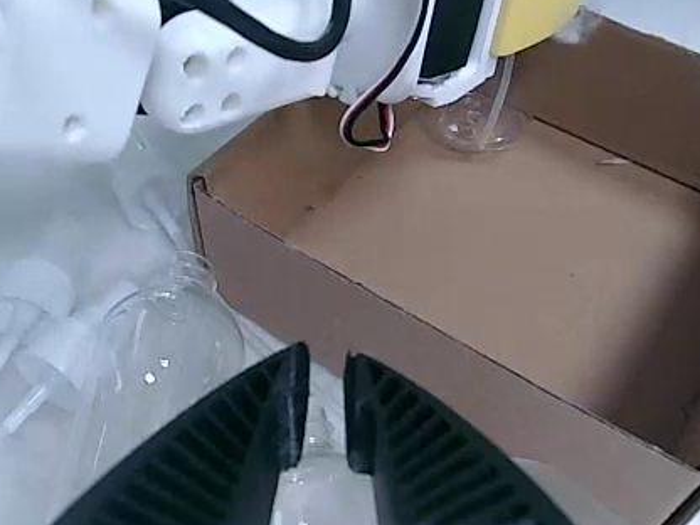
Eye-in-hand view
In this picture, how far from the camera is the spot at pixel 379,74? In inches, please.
The spot at pixel 379,74 appears at a camera distance of 8.3 inches.
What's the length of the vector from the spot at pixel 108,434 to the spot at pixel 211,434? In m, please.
The Euclidean distance from the spot at pixel 108,434 to the spot at pixel 211,434 measures 0.128 meters.
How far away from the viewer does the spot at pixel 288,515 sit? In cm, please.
The z-distance from the camera to the spot at pixel 288,515 is 20.9 centimeters.
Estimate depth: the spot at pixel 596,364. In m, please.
The spot at pixel 596,364 appears at a camera distance of 0.254 meters.
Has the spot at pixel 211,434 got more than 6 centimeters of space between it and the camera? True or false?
True
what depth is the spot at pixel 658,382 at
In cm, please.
The distance between the lens and the spot at pixel 658,382 is 25.0 centimeters.
